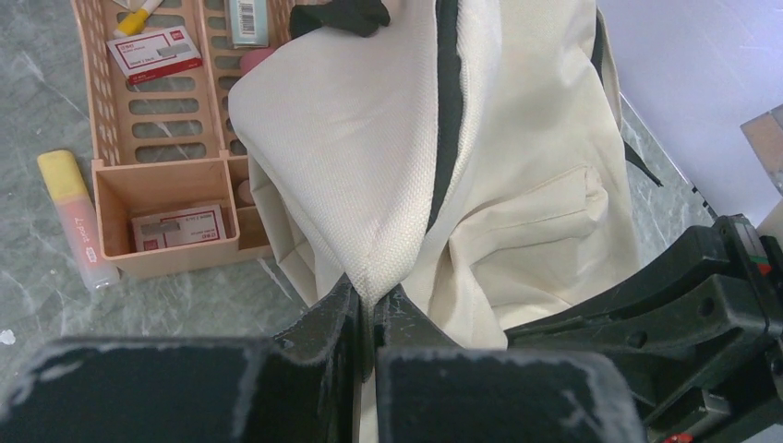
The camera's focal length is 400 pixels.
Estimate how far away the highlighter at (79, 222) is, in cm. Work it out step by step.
Real size ≈ 11.6 cm
Edges: (53, 151), (104, 286)
Size in the image = √((104 − 53)² + (286 − 151)²) = 144 px
Depth = focal length × real size / size in the image = 400 × 11.6 / 144 = 32.2 cm
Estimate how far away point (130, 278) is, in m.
0.33
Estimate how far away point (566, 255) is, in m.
0.29
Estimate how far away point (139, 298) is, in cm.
32.5
